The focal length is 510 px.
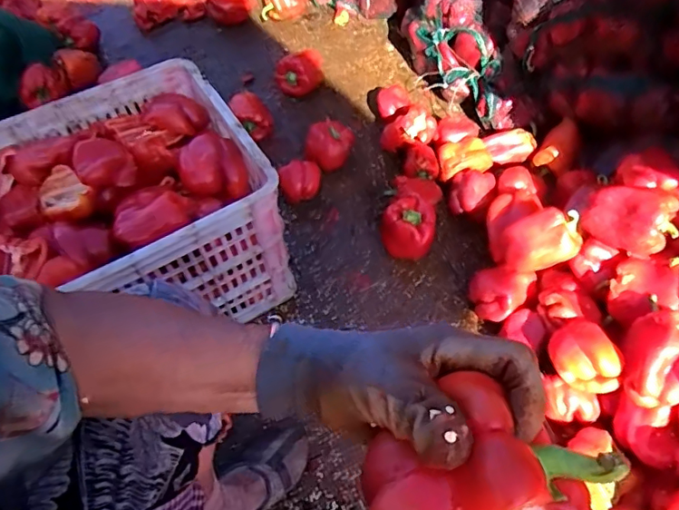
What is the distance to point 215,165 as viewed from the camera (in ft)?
2.406

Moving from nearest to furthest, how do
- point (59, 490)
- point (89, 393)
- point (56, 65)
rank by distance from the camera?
1. point (89, 393)
2. point (59, 490)
3. point (56, 65)

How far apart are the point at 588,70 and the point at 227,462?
92.6 cm

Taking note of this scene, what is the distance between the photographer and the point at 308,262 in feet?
3.171

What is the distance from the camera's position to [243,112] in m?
1.083

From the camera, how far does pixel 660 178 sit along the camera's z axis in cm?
77.0

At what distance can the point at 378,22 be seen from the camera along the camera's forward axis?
1.400 meters

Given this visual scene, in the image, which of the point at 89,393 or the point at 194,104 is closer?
the point at 89,393

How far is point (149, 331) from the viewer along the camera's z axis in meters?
0.329

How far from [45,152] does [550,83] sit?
0.911 meters

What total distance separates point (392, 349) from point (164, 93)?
740mm

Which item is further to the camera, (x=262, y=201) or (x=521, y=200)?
(x=521, y=200)

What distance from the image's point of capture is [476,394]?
249 mm

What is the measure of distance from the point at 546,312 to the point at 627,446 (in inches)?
8.20

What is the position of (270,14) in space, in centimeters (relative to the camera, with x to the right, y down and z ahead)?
(-19.2, -67.0, 141.3)

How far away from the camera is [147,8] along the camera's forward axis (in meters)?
1.426

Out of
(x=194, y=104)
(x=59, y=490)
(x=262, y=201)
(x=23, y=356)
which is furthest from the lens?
(x=194, y=104)

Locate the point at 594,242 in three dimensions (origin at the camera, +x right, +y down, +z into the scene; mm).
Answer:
(399, -19, 792)

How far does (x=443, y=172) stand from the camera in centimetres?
99.8

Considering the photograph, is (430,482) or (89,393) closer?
(430,482)

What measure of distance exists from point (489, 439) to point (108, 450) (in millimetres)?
283

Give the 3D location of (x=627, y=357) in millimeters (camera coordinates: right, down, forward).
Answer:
(391, 140, 686)

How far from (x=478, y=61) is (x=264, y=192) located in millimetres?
677
